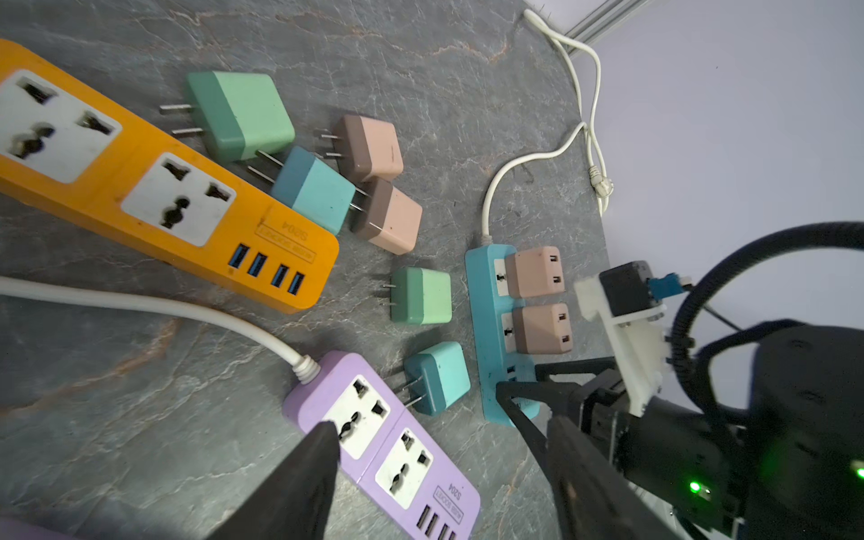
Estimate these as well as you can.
For a vector drawn from the plug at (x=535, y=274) to the orange power strip at (x=91, y=164) in image coordinates, does its horizontal component point right or left?
Answer: Left.
If I put my fingers on the right side of the orange power strip at (x=91, y=164), from the camera's view, are they between the orange power strip at (x=91, y=164) and the plug?
Answer: Yes.
If you rotated this photo by 180 degrees, would the orange power strip at (x=91, y=164) be the lower of the two, compared with the plug?
Answer: Yes.
In standard image coordinates, where y grows downward, which of the plug or the orange power strip at (x=91, y=164) has the smaller y value?
Answer: The orange power strip.
Suppose both were swapped for identical balls at the same spots. Which ball would appear tinier, the plug or the orange power strip at (x=91, y=164)?
Answer: The plug.
